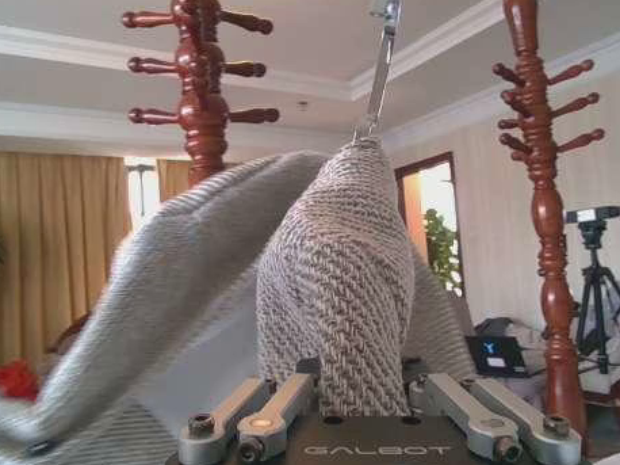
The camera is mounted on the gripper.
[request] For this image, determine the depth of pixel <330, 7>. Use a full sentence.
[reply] Seen from the camera, pixel <330, 7> lies at a depth of 3.2 m.
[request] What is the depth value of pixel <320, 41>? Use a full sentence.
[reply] From the viewpoint of this photo, pixel <320, 41> is 3.6 m away.
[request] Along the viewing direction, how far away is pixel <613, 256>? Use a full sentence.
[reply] The depth at pixel <613, 256> is 3.6 m.
